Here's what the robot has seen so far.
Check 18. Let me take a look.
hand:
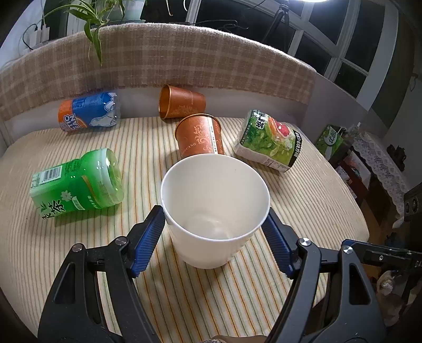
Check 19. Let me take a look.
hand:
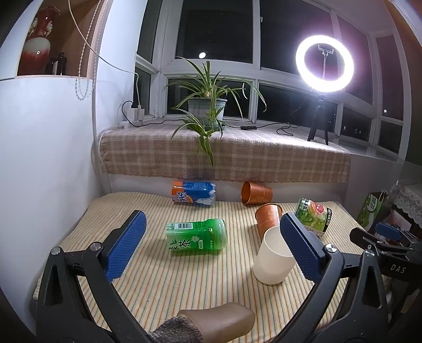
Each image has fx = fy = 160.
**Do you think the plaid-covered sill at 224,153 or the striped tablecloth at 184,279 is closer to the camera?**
the striped tablecloth

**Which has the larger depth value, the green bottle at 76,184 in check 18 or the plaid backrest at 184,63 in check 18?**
the plaid backrest

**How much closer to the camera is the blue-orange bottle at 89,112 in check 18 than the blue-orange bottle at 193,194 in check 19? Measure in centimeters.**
23.0 cm

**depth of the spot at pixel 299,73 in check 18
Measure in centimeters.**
36.1 cm

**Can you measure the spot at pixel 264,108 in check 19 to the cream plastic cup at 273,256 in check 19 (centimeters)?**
117.1 cm

